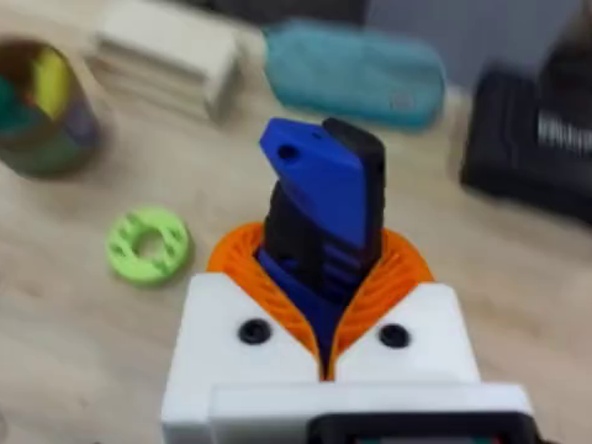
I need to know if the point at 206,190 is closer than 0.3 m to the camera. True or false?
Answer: false
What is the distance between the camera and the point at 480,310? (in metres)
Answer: 0.527 m
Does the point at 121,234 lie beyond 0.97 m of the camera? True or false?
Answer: false
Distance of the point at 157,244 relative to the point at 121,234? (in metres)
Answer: 0.041 m
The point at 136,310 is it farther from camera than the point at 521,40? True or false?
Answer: false
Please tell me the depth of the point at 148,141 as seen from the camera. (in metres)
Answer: 0.615 m
